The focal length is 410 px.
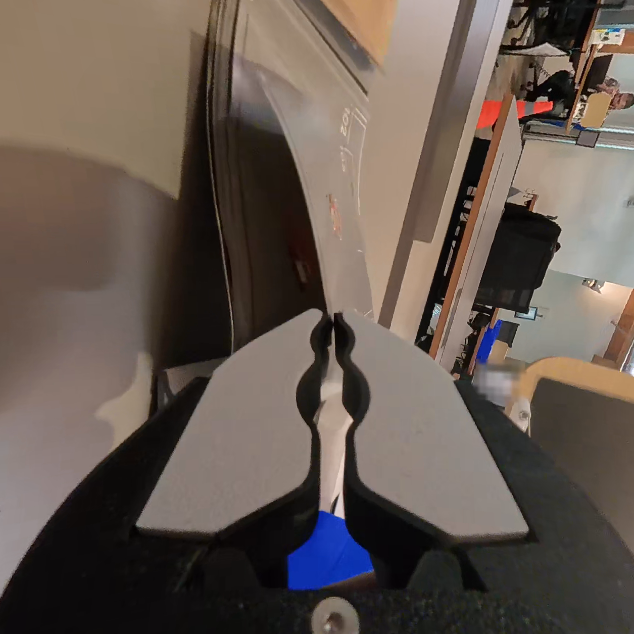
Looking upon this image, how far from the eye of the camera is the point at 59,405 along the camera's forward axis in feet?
0.428

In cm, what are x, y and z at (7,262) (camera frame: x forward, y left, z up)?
(10.9, 7.9, 1.3)

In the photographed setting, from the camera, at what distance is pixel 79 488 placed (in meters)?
0.069

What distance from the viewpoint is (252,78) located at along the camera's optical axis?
0.157m

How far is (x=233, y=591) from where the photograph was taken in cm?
5.1

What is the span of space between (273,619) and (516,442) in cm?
5.5

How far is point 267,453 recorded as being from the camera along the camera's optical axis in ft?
0.248

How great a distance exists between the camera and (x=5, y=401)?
0.116 metres

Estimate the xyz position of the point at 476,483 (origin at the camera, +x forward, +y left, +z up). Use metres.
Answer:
(0.069, -0.028, -0.030)

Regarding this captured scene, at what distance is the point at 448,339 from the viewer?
181.1 cm

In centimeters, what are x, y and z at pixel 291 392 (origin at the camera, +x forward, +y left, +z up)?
(9.0, 0.5, -1.8)

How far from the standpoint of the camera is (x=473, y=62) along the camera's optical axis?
0.416 meters

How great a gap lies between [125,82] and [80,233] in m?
0.045

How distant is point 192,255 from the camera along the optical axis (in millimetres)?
163
